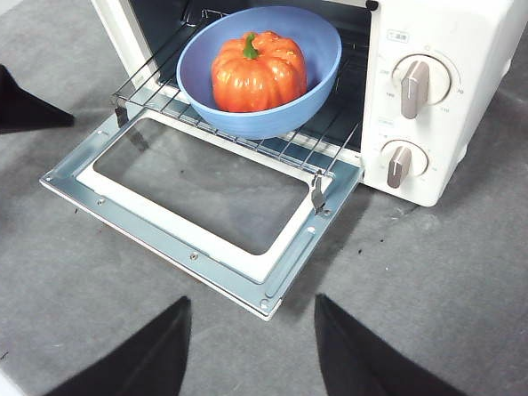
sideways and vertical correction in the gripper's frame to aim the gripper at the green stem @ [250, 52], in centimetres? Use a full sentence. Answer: To line the gripper up with the green stem @ [250, 52] in its own frame, it should move 0.1 centimetres left and 7.5 centimetres up.
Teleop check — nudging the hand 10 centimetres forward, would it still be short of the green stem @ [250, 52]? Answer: Yes
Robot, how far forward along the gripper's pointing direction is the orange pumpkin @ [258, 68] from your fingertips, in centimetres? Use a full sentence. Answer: The fingertips would draw level with the orange pumpkin @ [258, 68] after a forward move of 22.9 centimetres.
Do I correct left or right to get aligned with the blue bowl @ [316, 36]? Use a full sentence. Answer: The blue bowl @ [316, 36] lies to the gripper's right.
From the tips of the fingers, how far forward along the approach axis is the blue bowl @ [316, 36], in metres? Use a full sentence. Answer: Depth-wise, along the approach, the blue bowl @ [316, 36] lies in front of the fingers by 0.259 metres.
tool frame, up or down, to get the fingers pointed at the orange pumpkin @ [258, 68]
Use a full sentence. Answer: For pointing at the orange pumpkin @ [258, 68], the required vertical shift in the tool frame is up.
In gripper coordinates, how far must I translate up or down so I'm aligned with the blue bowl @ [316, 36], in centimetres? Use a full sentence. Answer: The TCP, moving up or down in gripper coordinates to center on the blue bowl @ [316, 36], needs to go 8.8 centimetres up.
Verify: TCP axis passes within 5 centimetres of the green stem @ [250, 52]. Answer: No
